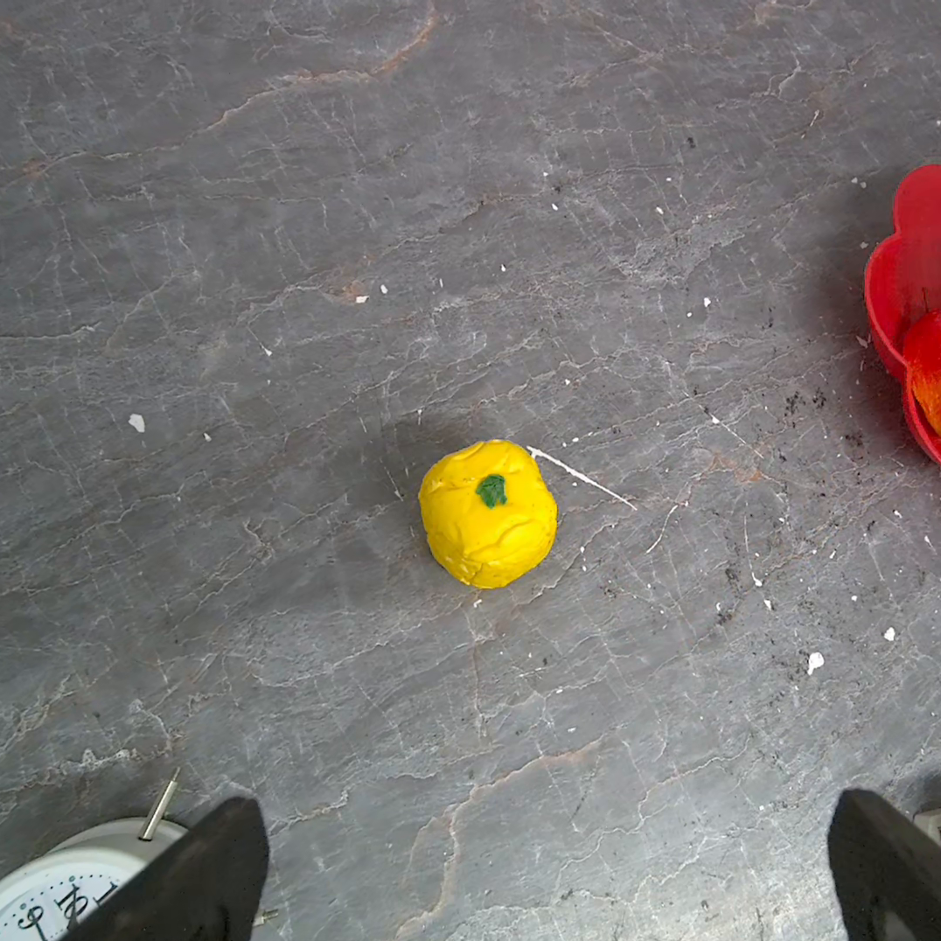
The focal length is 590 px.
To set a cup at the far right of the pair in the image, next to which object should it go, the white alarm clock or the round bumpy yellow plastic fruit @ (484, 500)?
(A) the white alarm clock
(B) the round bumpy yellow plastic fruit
(B)
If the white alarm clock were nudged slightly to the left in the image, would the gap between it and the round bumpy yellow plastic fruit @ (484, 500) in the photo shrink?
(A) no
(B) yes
(A)
